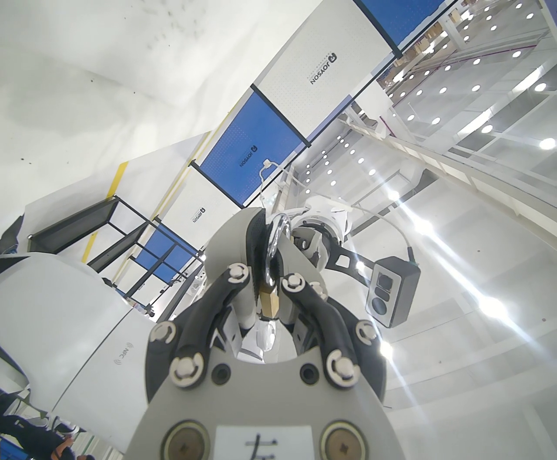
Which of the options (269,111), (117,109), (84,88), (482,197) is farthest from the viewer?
(482,197)

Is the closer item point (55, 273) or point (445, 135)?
point (55, 273)

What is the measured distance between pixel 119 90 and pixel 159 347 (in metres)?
0.253

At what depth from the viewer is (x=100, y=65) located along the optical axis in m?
0.158

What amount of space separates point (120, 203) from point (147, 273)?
93.2cm

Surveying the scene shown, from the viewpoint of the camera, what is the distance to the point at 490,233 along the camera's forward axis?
5733mm

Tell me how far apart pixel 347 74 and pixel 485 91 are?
6425 millimetres

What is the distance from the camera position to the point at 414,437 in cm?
500.7

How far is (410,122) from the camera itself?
26.936 feet

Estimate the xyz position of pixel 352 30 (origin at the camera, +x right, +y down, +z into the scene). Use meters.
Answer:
(0.910, -2.235, 2.192)

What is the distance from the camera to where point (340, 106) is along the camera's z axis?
8.623ft

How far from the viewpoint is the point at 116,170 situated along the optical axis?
1707 mm

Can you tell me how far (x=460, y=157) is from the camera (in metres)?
6.257

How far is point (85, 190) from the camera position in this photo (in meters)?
1.534

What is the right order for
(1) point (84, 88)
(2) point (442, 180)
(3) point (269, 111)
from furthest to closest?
(2) point (442, 180) > (3) point (269, 111) > (1) point (84, 88)

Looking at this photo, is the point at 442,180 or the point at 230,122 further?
the point at 442,180

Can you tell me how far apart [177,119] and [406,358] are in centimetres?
837.3

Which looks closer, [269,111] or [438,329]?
[269,111]

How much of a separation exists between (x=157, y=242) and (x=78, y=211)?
113.11 inches

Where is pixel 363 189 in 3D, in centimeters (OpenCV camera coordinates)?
(386.9, -170.0, 870.3)

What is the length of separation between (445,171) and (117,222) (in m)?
9.233

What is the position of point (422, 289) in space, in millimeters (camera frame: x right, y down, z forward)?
(4982, 1957, 6660)

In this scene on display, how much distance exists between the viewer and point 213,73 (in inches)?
13.00
